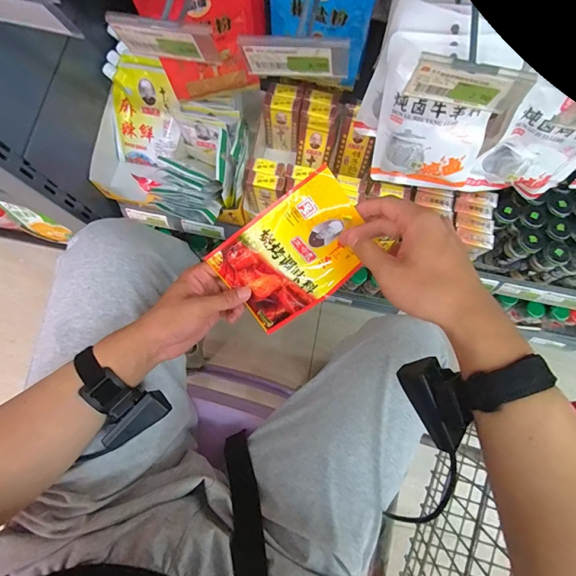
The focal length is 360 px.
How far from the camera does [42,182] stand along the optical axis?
0.538 meters

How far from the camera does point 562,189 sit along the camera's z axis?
0.585 m

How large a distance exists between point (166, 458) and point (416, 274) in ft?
1.246

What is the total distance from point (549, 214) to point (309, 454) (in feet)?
1.737

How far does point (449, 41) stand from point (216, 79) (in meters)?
0.301

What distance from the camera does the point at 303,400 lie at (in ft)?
1.608

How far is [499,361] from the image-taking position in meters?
0.249

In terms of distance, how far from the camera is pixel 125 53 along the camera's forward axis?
0.593 m

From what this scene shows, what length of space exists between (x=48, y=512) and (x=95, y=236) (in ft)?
0.998

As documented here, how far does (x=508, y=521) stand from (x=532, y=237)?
463 millimetres

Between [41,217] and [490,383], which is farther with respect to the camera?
[41,217]

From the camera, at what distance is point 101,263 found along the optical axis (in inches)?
16.67

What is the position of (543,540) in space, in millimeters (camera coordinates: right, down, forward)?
(159, 157, 222)

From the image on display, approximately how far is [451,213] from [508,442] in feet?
1.313

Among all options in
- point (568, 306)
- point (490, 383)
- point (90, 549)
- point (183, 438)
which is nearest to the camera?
point (490, 383)

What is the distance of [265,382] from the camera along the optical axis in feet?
2.936

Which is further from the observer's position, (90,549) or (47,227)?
(47,227)

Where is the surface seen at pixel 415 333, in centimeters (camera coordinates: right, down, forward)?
(16.8, 6.1, 47.1)

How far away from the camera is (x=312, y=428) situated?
0.447 m

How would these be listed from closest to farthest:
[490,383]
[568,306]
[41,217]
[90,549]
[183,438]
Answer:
[490,383] < [90,549] < [183,438] < [568,306] < [41,217]

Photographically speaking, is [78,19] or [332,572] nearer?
[332,572]

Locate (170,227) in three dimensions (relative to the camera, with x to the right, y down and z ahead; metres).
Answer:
(-0.238, -0.122, 0.724)

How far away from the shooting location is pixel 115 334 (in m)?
0.382
